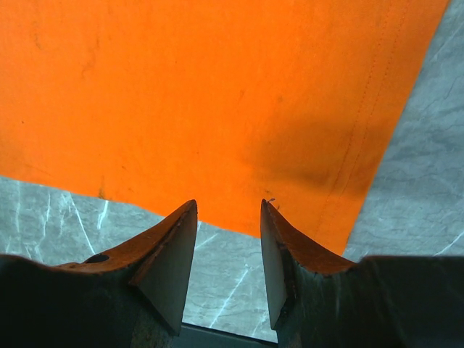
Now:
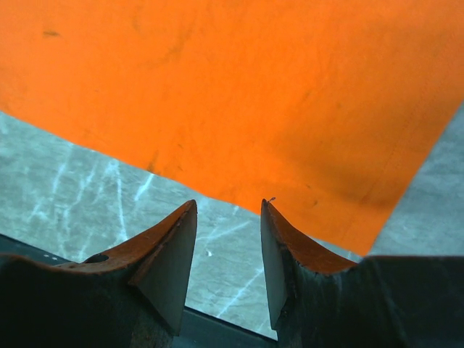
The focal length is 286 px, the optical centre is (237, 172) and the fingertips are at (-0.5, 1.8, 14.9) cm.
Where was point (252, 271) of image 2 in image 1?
[232, 281]
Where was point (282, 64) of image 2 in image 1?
[207, 63]
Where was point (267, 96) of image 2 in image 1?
[199, 101]
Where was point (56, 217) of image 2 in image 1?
[30, 254]
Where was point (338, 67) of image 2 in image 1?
[270, 56]
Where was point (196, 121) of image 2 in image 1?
[132, 139]
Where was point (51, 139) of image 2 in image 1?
out of view
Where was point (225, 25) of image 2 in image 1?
[134, 28]
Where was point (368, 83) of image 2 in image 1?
[307, 69]
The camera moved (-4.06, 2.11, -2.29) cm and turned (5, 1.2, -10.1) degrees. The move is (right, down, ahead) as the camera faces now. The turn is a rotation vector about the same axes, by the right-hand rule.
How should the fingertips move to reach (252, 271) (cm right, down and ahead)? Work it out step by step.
Match in image 1: (232, 281)
Lens distortion: small
Without the rotation = (232, 281) rotated by (-5, -1.2, 10.1) degrees = (204, 307)
Parallax in x = 204 − 252 = -48 px
Pixels from centre = 204 − 237 = -33 px
Depth = (focal length × move right − pixels from centre × move ahead) ÷ parallax = (286 × (-4.06) − (-33) × (-2.29)) ÷ (-48) = (-1161.16 − 75.57) ÷ (-48) = -1236.73 ÷ (-48) = 25.8 cm
Right of the camera = (x − centre x) × depth ÷ focal length = (252 − 237) × 25.8 ÷ 286 = 1.4 cm
Down from the camera = (y − centre y) × depth ÷ focal length = (271 − 172) × 25.8 ÷ 286 = 8.9 cm
From the fingertips = (right, down, depth) − fingertips = (1.4, 8.9, 25.8) − (-0.5, 1.8, 14.9) = (1.9, 7.1, 10.9) cm
Between the fingers? no
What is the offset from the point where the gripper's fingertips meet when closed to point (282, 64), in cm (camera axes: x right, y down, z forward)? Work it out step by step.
Match in image 1: (207, 63)
Lens distortion: small
Without the rotation = (207, 63) rotated by (-5, -1.2, 10.1) degrees = (219, 87)
Parallax in x = 219 − 282 = -63 px
Pixels from centre = 219 − 237 = -18 px
Depth = (focal length × move right − pixels from centre × move ahead) ÷ parallax = (286 × (-4.06) − (-18) × (-2.29)) ÷ (-63) = (-1161.16 − 41.22) ÷ (-63) = -1202.38 ÷ (-63) = 19.1 cm
Right of the camera = (x − centre x) × depth ÷ focal length = (282 − 237) × 19.1 ÷ 286 = 3.0 cm
Down from the camera = (y − centre y) × depth ÷ focal length = (64 − 172) × 19.1 ÷ 286 = -7.2 cm
From the fingertips = (right, down, depth) − fingertips = (3.0, -7.2, 19.1) − (-0.5, 1.8, 14.9) = (3.5, -9.0, 4.2) cm
Between the fingers? no
